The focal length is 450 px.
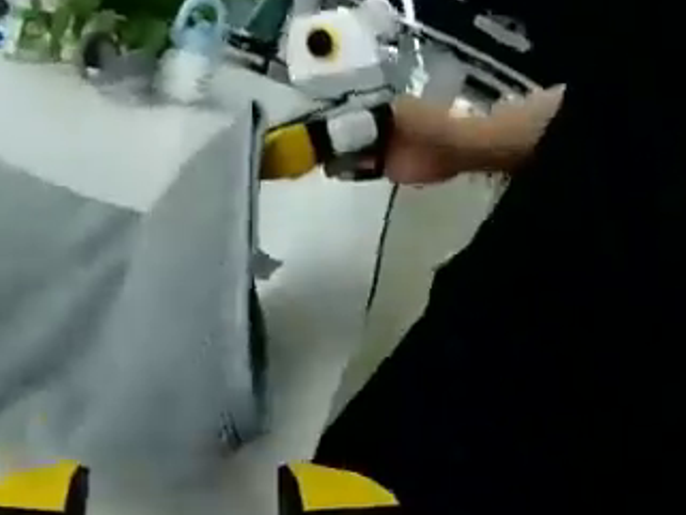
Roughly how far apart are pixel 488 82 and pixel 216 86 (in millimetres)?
6000

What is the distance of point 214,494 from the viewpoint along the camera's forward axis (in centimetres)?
17.0

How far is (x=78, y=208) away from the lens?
0.294m

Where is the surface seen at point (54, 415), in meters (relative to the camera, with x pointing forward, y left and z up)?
(0.155, 0.118, -0.069)

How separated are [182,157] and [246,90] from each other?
2.488 ft

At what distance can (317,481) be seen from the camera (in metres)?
0.097

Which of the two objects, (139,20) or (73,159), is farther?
(139,20)

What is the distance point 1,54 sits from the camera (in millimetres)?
621

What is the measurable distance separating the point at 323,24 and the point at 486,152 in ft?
0.522

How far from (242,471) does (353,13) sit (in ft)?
0.965

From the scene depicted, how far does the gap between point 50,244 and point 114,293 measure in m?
0.062

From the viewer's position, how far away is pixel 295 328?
0.308 meters

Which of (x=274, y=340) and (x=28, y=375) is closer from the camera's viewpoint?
(x=28, y=375)

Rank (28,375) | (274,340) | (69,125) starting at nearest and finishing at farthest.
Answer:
(28,375)
(274,340)
(69,125)

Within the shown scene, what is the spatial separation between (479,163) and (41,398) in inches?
13.40

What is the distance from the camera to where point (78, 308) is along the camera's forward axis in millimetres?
214

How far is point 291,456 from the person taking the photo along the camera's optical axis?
210 millimetres

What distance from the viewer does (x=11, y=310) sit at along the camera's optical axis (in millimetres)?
186

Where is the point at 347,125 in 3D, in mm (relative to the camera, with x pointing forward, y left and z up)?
(260, -5, 77)

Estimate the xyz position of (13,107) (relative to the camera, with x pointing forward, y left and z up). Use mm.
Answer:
(419, 385, 190)

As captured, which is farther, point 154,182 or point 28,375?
point 154,182

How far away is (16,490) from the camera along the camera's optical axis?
0.068 m

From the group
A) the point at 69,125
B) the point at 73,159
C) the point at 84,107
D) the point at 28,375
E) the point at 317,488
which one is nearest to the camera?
the point at 317,488
